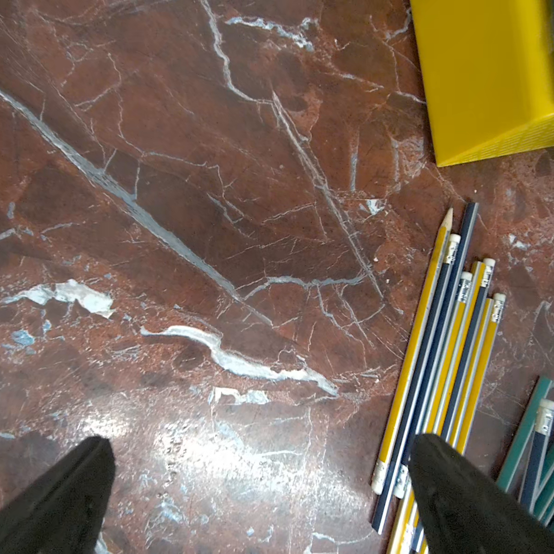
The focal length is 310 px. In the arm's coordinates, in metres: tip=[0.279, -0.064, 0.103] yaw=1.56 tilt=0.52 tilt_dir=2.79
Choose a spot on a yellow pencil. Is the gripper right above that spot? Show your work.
Yellow pencil: at (424, 306)
Going straight down, the gripper lands at: (231, 368)
Offset right in the image ≈ 0.128 m
Offset up in the image ≈ 0.032 m
Image right, in the arm's axes = (cos(yaw), sin(yaw)) = (cos(1.56), sin(1.56)) = (0.011, 1.000)
Image up, in the arm's axes = (-sin(yaw), cos(yaw)) = (-1.000, 0.011)
Move = offset right · image right + offset up · image up = 0.128 · (0.011, 1.000) + 0.032 · (-1.000, 0.011) = (-0.031, 0.128) m
Target = tip + move = (0.279, -0.064) + (-0.031, 0.128) = (0.248, 0.064) m
Length of the move = √((-0.031)² + 0.128²) = 0.132 m
Lined up (within 0.02 m)? 0.132 ≥ 0.02, so no
